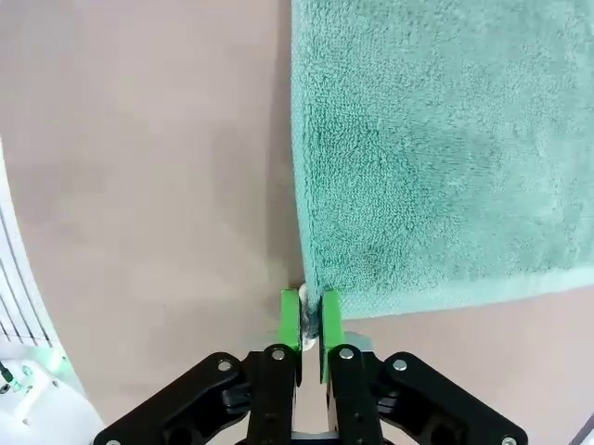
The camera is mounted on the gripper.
### If you stretched a string from pixel (219,297) straight to the towel at (436,149), how long would it be in cm?
About 12.5 centimetres

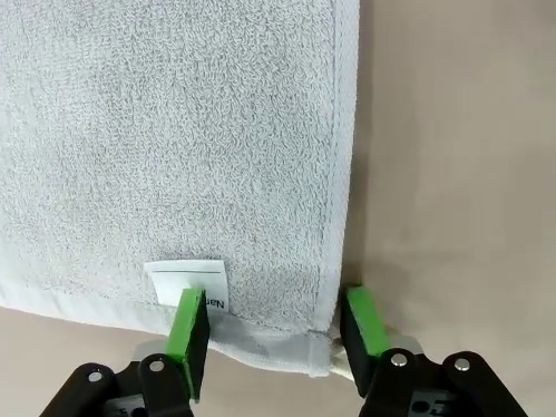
### If you stretched a string from the cream towel at (142,90) straight to the table at (476,147), how long would it be in cm?
About 11.5 centimetres

